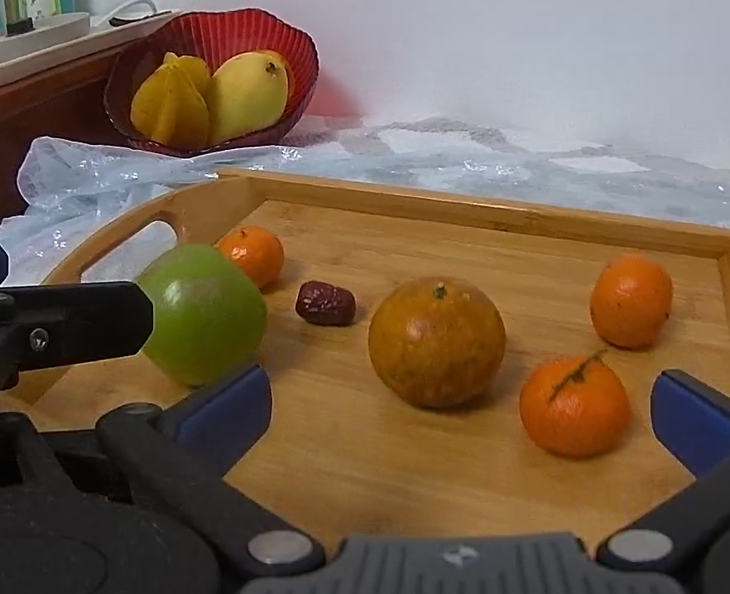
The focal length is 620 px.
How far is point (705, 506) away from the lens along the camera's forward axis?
2.45 inches

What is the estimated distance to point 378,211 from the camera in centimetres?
39.6

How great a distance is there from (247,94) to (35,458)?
483mm

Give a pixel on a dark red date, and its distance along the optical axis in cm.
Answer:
(324, 304), 29.3 cm

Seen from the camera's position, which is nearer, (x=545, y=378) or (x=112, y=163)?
(x=545, y=378)

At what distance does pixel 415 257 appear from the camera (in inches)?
13.71

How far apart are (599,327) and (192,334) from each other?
17.4 centimetres

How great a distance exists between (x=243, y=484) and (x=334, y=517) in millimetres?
38

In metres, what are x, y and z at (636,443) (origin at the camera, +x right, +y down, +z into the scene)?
(0.102, 0.059, 0.218)

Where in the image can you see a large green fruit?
(204,315)

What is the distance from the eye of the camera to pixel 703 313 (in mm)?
280

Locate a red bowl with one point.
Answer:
[198,45]

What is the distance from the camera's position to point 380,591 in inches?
2.16

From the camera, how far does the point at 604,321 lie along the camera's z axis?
0.26 m

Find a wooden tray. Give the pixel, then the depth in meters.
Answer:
[487,211], 0.366 meters

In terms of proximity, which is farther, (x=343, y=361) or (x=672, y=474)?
(x=343, y=361)

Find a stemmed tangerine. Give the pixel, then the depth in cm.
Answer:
(574, 406), 20.5 cm

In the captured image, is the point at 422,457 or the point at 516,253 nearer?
the point at 422,457

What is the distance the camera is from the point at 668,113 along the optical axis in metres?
0.56

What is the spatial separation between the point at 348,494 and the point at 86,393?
0.14 m

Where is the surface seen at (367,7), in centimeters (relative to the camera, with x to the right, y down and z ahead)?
(-0.4, -31.7, 62.9)

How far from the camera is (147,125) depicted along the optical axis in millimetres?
532
